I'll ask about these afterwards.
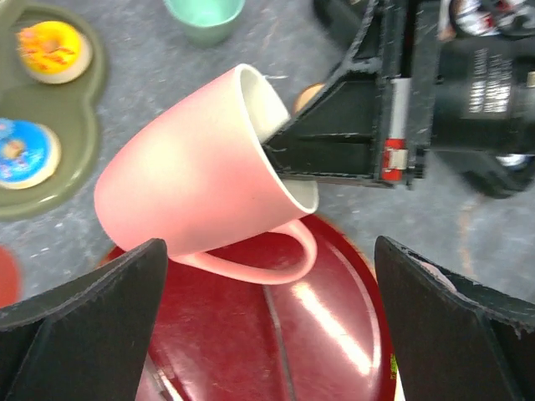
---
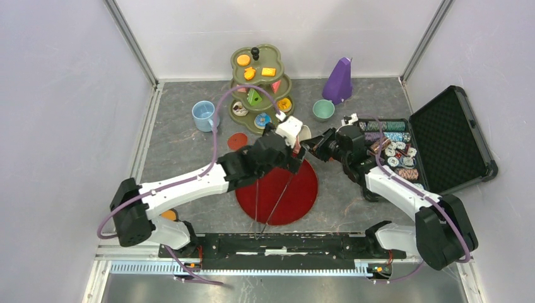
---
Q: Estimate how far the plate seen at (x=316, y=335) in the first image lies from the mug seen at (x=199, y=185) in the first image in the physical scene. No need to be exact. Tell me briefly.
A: Roughly 246 mm.
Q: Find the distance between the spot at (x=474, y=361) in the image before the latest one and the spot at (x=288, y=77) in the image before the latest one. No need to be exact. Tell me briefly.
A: It comes to 404 mm.
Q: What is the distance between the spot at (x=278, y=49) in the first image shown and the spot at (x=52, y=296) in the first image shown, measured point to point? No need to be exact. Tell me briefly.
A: approx 417 mm
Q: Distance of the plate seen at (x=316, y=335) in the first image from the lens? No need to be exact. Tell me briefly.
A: About 350 mm from the camera.
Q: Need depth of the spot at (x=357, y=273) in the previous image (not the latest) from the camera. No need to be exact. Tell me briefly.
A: 368 mm, roughly.
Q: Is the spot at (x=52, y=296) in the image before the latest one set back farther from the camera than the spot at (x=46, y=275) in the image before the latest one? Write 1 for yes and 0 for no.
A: 0
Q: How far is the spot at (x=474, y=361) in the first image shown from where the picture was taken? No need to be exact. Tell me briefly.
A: It's 75 mm away.
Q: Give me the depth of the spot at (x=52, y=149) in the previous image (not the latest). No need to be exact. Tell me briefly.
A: Maybe 358 mm.
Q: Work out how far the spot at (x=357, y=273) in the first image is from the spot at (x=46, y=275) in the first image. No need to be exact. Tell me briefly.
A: About 304 mm apart.
